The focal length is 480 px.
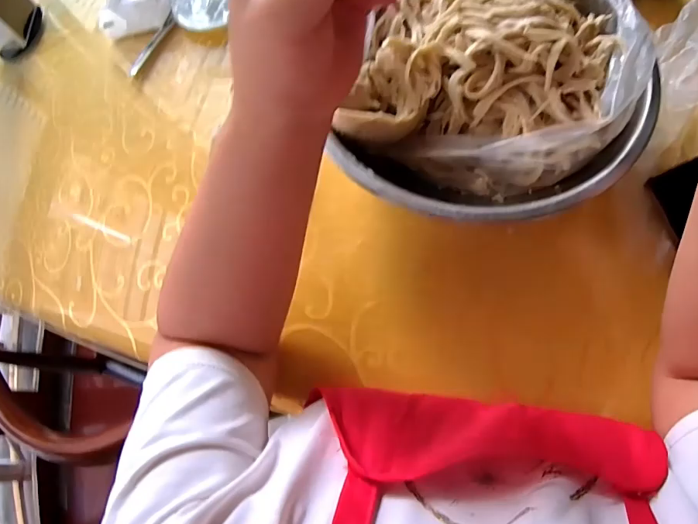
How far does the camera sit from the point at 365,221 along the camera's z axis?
0.400 meters

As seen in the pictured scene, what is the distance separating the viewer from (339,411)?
279mm

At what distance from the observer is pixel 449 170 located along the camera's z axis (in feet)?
1.135

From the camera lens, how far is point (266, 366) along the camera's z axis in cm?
34.6

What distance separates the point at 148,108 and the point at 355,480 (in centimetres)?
42.8

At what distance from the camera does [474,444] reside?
238mm

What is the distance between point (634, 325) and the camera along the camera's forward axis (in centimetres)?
33.7

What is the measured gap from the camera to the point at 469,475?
0.244 metres

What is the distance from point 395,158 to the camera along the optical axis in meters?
0.370

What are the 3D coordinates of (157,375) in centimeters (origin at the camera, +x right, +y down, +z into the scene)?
(-12.4, 6.8, 27.7)

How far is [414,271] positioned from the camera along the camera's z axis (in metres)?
0.384

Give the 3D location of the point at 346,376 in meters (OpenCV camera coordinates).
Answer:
(-0.004, 0.091, 0.380)

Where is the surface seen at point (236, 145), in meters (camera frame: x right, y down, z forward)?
(-0.058, -0.056, 0.226)
